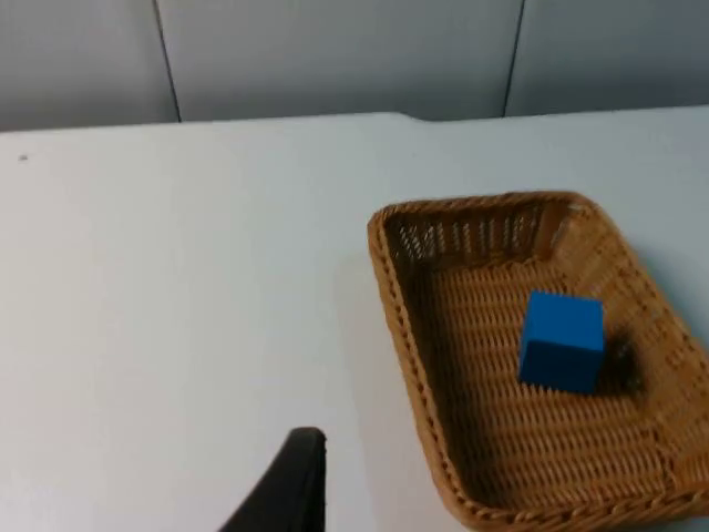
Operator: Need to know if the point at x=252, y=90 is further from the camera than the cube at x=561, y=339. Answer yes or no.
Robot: Yes.
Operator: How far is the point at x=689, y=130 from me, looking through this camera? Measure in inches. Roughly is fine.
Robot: 31in.
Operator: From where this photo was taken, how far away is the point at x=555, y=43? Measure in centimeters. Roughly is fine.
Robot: I'd say 81cm.
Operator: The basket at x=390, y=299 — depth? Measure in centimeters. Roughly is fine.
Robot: It's 49cm away.
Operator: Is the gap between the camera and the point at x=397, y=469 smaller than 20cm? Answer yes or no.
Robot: No.
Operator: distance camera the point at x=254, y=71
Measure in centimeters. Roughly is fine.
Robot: Depth: 80cm.
